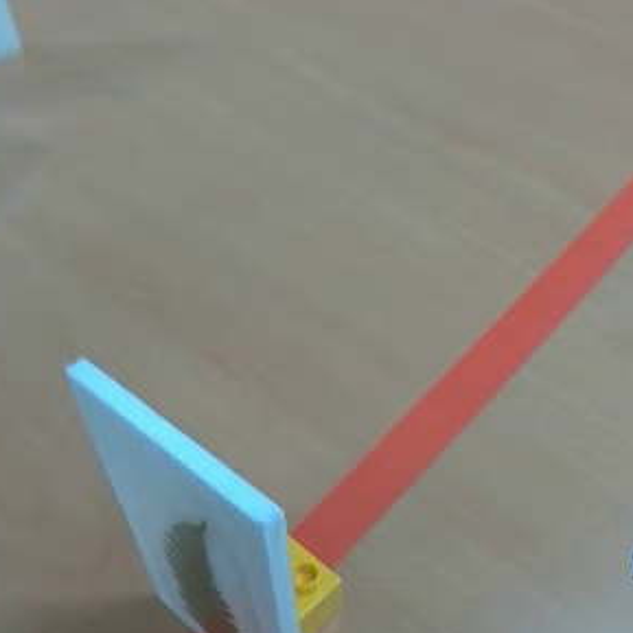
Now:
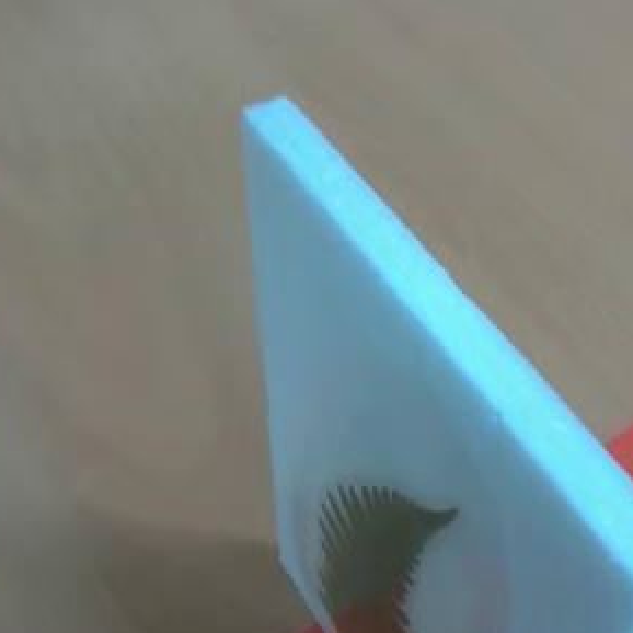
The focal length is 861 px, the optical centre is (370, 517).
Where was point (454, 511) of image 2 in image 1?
[205, 521]
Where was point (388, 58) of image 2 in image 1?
[160, 258]
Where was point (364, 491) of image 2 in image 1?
[175, 528]
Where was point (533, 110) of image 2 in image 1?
[264, 271]
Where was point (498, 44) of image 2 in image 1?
[232, 231]
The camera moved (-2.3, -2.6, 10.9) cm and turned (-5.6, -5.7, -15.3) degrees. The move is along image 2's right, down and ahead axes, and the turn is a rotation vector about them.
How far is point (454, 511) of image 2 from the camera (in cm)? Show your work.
Same point in image 1: (205, 521)
Lens distortion: small
Corrected for the turn = (205, 521) rotated by (5.6, 5.7, 15.3) degrees = (307, 406)
Disparity in x = 307 - 454 = -147 px
Pixels from centre = 307 - 370 = -63 px
Depth = (focal length × move right - pixels from centre × move ahead) / disparity = (861 × (-2.3) - (-63) × 10.9) / (-147) = (-1980.3 - (-686.7)) / (-147) = -1293.6 / (-147) = 8.8 cm
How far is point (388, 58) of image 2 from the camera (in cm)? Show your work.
Same point in image 1: (160, 258)
Lens distortion: small
Corrected for the turn = (160, 258) rotated by (5.6, 5.7, 15.3) degrees = (330, 132)
Disparity in y = 132 - 58 = 74 px
Pixels from centre = 132 - 517 = -385 px
Depth = (focal length × move down - pixels from centre × move ahead) / disparity = (861 × (-2.6) - (-385) × 10.9) / 74 = (-2238.6 - (-4196.5)) / 74 = 1957.9 / 74 = 26.5 cm
